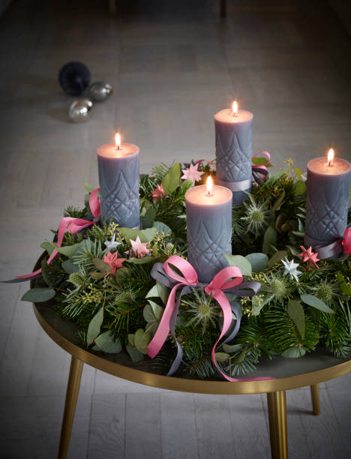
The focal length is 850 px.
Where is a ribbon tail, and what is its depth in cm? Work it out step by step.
Pixel: (224, 330)
Opposite edges: (216, 291), (238, 380)
Apparent size = sqrt((238 - 216)**2 + (380 - 291)**2) = 92 px
Physical size ~ 13.4 cm
Depth = focal length * physical size / apparent size = 850 * 13.4 / 92 = 123.8 cm
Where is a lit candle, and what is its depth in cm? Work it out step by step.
Pixel: (208, 228)
Opposite edges: (208, 281), (209, 177)
Apparent size = sqrt((209 - 208)**2 + (281 - 177)**2) = 104 px
Physical size ~ 15.4 cm
Depth = focal length * physical size / apparent size = 850 * 15.4 / 104 = 125.9 cm
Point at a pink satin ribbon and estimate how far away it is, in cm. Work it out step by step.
Pixel: (209, 289)
Opposite edges: (187, 261), (227, 379)
Apparent size = sqrt((227 - 187)**2 + (379 - 261)**2) = 125 px
Physical size ~ 18.5 cm
Depth = focal length * physical size / apparent size = 850 * 18.5 / 125 = 125.8 cm
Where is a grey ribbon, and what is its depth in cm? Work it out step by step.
Pixel: (189, 289)
Opposite edges: (174, 309), (258, 291)
Apparent size = sqrt((258 - 174)**2 + (309 - 291)**2) = 86 px
Physical size ~ 12.9 cm
Depth = focal length * physical size / apparent size = 850 * 12.9 / 86 = 127.5 cm
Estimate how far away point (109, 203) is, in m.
1.395
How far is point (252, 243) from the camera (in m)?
1.514
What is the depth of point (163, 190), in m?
1.545
